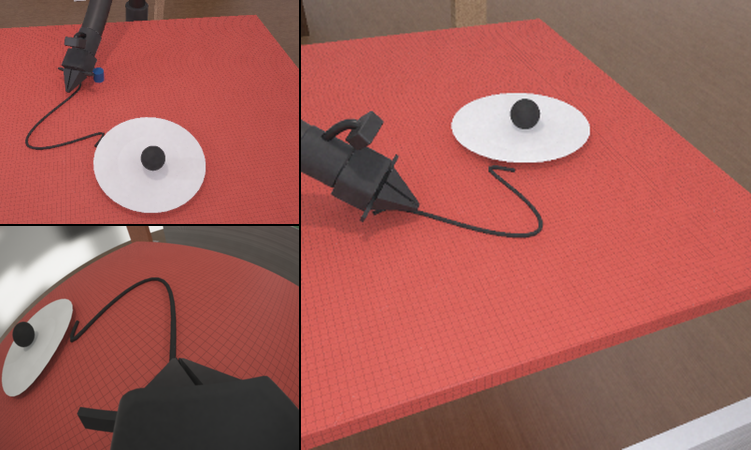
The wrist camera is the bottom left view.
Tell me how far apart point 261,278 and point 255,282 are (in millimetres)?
31

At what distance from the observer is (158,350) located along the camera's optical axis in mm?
155

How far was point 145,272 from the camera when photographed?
28.2 centimetres

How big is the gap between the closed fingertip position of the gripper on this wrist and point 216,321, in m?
0.08

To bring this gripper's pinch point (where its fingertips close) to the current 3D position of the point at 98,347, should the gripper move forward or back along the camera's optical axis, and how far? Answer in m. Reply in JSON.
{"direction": "forward", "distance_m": 0.060}

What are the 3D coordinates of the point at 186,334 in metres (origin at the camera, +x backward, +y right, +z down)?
(-0.159, 0.044, -0.004)

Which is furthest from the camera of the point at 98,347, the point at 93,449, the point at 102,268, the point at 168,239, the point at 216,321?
the point at 168,239

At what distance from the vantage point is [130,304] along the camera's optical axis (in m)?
0.22

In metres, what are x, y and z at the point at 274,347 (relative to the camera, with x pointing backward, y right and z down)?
(-0.115, 0.144, 0.011)

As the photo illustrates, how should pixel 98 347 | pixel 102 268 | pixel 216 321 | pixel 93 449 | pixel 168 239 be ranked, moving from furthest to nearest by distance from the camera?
pixel 168 239 → pixel 102 268 → pixel 98 347 → pixel 216 321 → pixel 93 449

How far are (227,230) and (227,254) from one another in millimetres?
99

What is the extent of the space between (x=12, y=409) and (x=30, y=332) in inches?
6.50

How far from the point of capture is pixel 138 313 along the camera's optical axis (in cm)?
20.2

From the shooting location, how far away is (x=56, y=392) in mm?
151

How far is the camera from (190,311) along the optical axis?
0.18 metres

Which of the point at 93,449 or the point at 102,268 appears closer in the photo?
the point at 93,449

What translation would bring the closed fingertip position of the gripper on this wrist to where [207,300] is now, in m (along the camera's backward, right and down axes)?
(-0.064, 0.059, -0.074)

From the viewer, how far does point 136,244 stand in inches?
18.90

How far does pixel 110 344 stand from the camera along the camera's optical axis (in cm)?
17.8

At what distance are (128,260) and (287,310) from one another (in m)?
0.41

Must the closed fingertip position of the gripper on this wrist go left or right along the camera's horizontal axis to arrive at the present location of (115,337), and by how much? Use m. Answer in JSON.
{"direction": "left", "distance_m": 0.071}

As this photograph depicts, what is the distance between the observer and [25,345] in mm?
215

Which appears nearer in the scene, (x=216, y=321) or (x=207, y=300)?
(x=216, y=321)

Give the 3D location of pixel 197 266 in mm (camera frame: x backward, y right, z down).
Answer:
(-253, 101, -149)

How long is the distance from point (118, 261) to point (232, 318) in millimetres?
373

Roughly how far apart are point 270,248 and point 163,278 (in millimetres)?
392

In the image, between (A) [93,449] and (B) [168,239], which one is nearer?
(A) [93,449]
